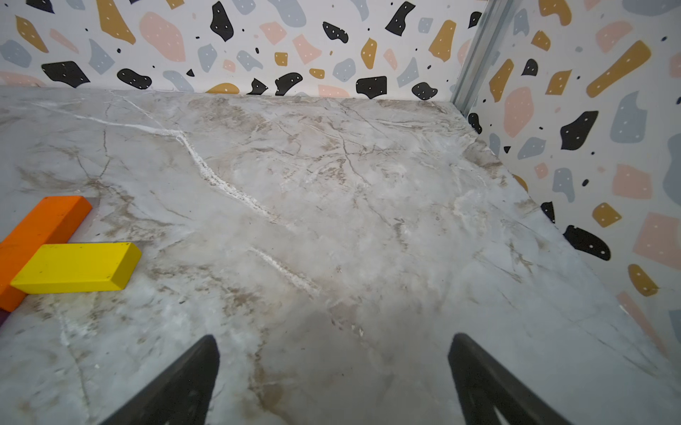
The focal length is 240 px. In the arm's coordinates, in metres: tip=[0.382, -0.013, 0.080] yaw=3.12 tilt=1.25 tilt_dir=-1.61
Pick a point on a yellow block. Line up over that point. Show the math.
Yellow block: at (67, 267)
Where the gripper would land: (329, 387)
Error right in the image ≈ -0.181 m
Error up in the image ≈ 0.057 m
Image right, in the arm's axes = (cos(yaw), sin(yaw)) = (cos(3.12), sin(3.12)) = (-1.000, 0.022)
Image up, in the arm's axes = (-sin(yaw), cos(yaw)) = (-0.022, -1.000)
Move = error right × image right + error up × image up = -0.181 × (-1.000, 0.022) + 0.057 × (-0.022, -1.000) = (0.180, -0.061) m
Goal = tip + move = (0.382, -0.013) + (0.180, -0.061) = (0.562, -0.074) m
Distance to move = √(0.180² + (-0.061)²) = 0.190 m
Lined up before the move (within 0.02 m)? 0.190 ≥ 0.02, so no
